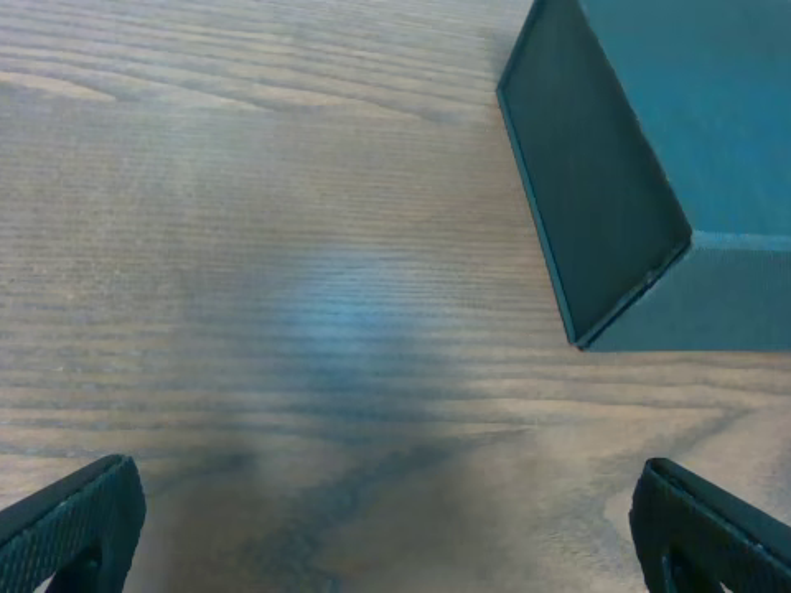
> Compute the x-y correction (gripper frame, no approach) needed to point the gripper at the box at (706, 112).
right: 129 millimetres; up: 45 millimetres
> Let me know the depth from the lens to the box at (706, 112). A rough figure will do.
211 millimetres
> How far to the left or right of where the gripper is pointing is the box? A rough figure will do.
right: 129 millimetres
